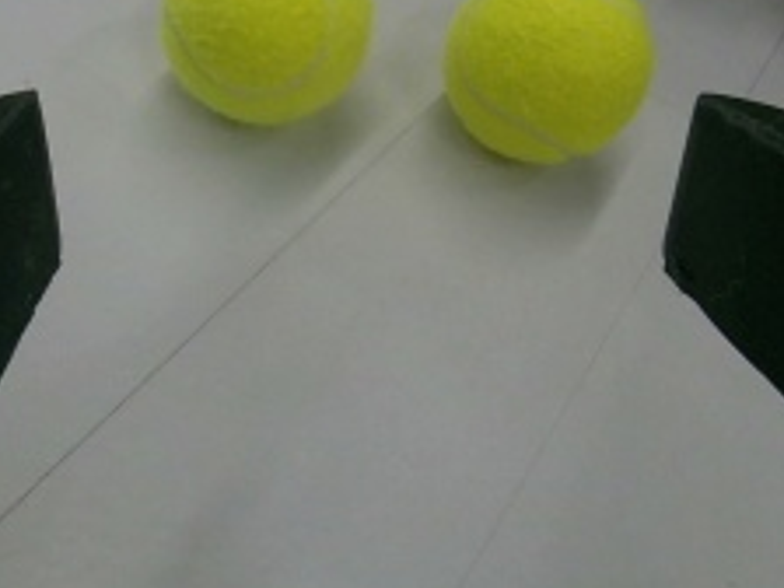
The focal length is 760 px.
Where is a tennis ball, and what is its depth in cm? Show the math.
Location: (267, 22)
Edges: (162, 17), (369, 17)
Size in pixels = 369 - 162 = 207 px
Actual size: about 6.1 cm
Distance = focal length * actual size / size in pixels = 760 * 6.1 / 207 = 22.4 cm
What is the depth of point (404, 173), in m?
0.26
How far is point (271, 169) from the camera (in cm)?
24.6
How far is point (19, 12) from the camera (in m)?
0.27
